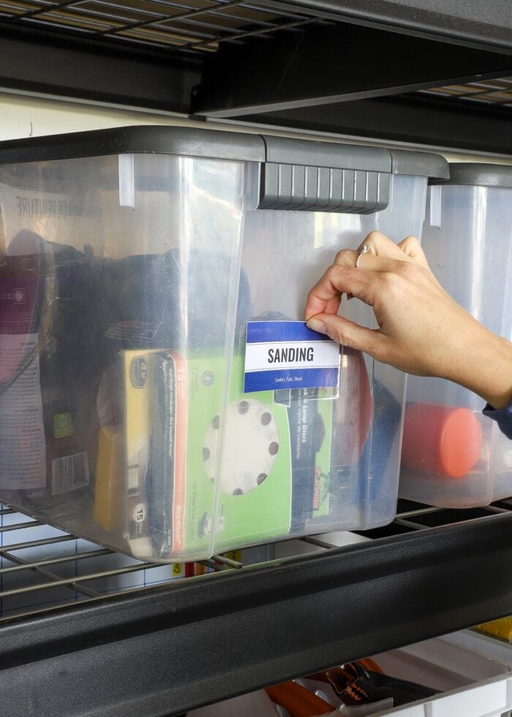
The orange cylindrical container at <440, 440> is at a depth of 1.39 metres.
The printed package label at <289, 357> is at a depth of 1.22 metres.
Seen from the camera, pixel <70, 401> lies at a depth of 1.23 metres.
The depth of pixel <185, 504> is 1.17 metres.
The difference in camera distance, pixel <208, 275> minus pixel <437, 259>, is -0.24 metres.
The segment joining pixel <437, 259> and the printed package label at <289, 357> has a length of 0.26 metres.
